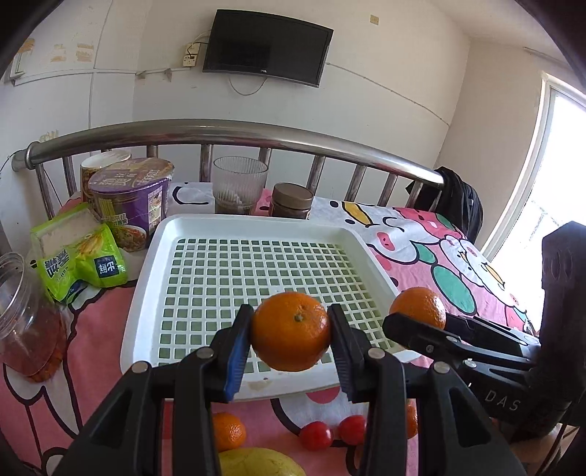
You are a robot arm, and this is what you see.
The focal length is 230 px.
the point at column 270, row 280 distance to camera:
28.0 centimetres
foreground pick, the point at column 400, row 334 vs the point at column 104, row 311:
the point at column 400, row 334
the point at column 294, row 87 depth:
120.0 centimetres
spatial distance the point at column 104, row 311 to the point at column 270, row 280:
20.9 centimetres
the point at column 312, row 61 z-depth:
104.2 centimetres
